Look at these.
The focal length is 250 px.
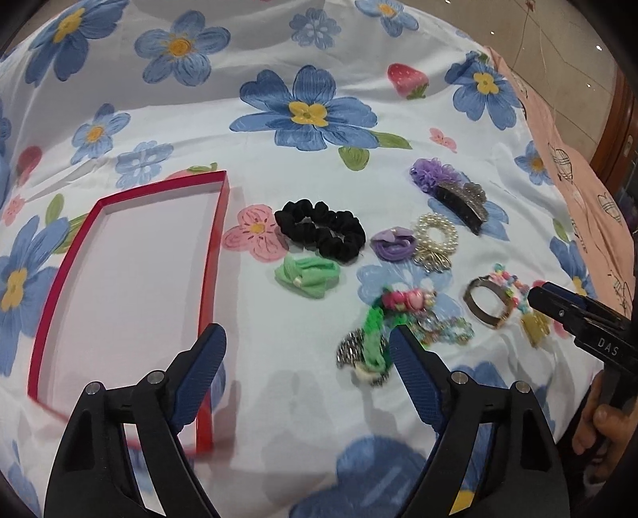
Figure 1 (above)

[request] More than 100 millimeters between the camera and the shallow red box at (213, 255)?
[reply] Yes.
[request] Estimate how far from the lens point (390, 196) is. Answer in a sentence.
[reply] From the viewpoint of this photo, point (390, 196) is 299 millimeters away.
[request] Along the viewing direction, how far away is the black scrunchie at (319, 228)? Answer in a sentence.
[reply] The black scrunchie at (319, 228) is at a depth of 233 millimeters.
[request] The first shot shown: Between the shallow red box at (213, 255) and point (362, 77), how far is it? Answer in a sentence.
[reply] The direct distance between point (362, 77) and the shallow red box at (213, 255) works out to 509 millimeters.
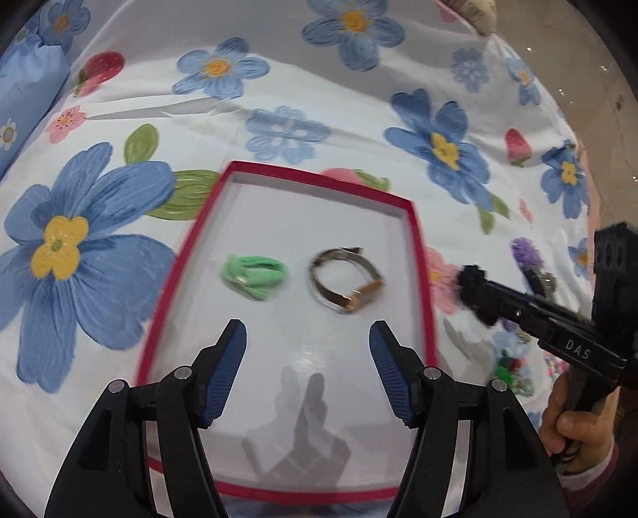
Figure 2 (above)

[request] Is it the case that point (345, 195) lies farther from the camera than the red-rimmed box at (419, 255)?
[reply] Yes.
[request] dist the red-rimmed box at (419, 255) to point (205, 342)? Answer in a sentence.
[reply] The distance separating the red-rimmed box at (419, 255) and point (205, 342) is roughly 209 millimeters.
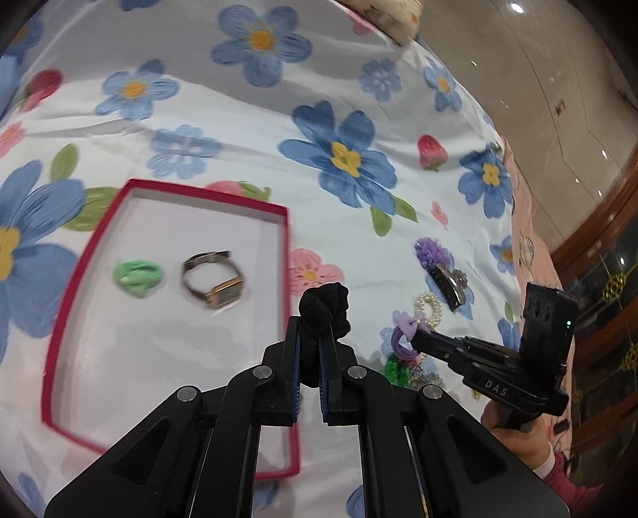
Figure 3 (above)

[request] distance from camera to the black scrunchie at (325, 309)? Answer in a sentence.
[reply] The photo places the black scrunchie at (325, 309) at a depth of 114 millimeters.
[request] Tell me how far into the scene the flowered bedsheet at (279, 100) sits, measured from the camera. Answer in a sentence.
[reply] The distance between the lens and the flowered bedsheet at (279, 100) is 382 millimeters.
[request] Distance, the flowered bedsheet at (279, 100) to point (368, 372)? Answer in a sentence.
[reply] As the crow flies, the flowered bedsheet at (279, 100) to point (368, 372) is 461 millimeters.
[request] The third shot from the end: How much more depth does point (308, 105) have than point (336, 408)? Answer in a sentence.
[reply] Seen from the camera, point (308, 105) lies further off than point (336, 408) by about 261 millimeters.
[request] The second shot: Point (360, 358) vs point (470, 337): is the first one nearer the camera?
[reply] Yes.
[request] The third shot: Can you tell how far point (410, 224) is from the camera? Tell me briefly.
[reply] The depth at point (410, 224) is 466 millimeters.
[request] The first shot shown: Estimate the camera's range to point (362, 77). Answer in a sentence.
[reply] The distance between the camera and point (362, 77) comes out to 429 millimeters.
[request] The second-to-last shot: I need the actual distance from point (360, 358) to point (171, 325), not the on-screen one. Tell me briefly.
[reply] The distance from point (360, 358) to point (171, 325) is 150 millimeters.
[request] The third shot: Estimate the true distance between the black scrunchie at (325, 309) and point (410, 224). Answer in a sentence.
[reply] The segment joining the black scrunchie at (325, 309) and point (410, 224) has a length of 417 millimeters.
